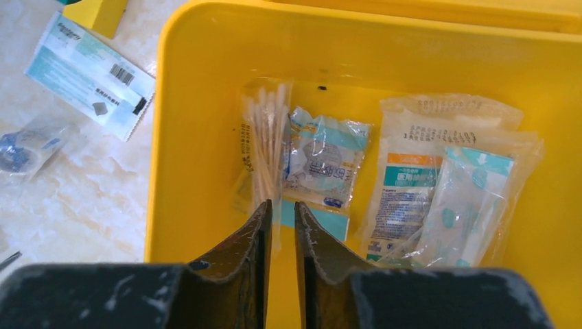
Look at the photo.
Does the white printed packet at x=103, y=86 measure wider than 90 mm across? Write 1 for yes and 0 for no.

0

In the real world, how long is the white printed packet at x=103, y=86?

around 104 mm

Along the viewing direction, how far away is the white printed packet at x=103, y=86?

around 245 mm

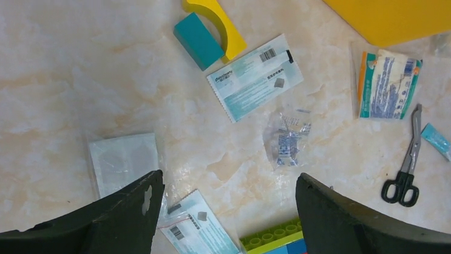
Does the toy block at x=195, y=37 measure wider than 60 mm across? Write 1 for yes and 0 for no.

0

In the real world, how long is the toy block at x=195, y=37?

around 49 mm

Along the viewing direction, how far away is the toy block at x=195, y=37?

around 258 mm

